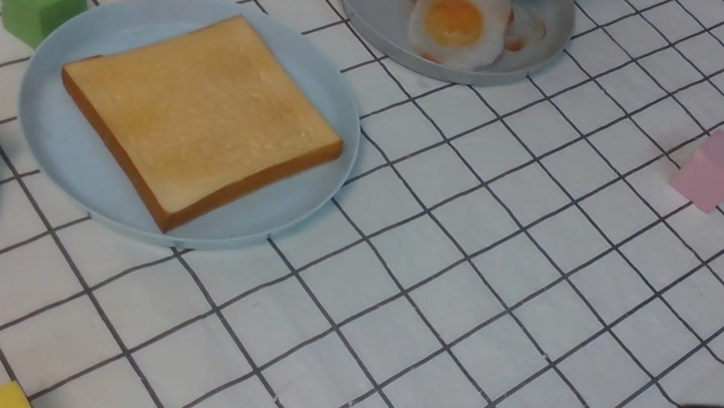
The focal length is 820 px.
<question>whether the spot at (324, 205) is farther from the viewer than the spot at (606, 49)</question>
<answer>no</answer>
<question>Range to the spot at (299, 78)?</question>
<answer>56.9 cm</answer>
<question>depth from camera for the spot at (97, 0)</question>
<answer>57.9 cm</answer>
